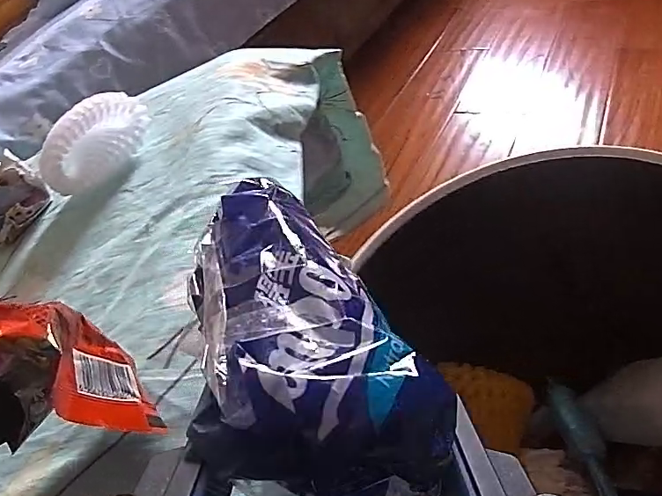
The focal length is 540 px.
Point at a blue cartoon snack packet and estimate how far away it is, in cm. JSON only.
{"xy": [319, 403], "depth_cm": 8.6}
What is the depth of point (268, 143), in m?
0.333
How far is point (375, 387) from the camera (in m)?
0.086
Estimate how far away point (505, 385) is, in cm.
25.8
